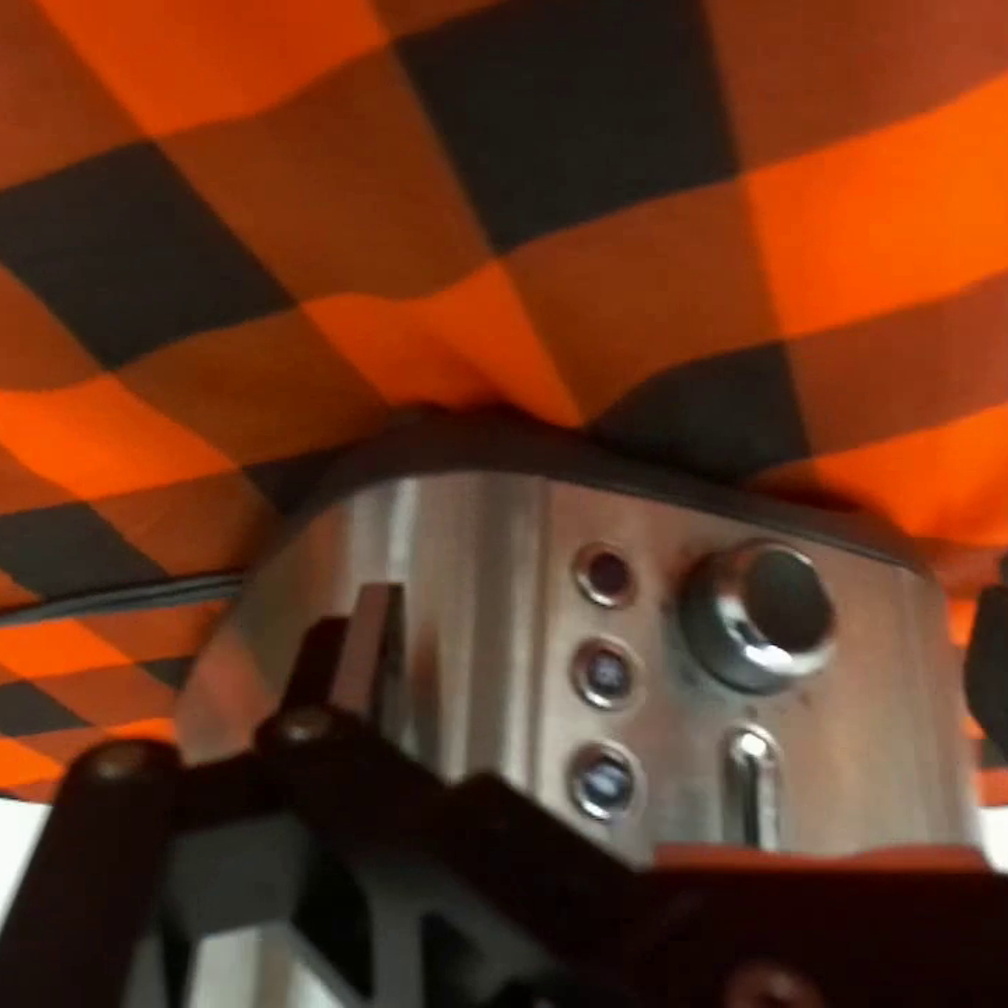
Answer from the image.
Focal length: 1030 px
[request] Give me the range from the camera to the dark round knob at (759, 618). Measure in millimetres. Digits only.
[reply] 167
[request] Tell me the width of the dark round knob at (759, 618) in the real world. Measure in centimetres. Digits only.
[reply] 2.5
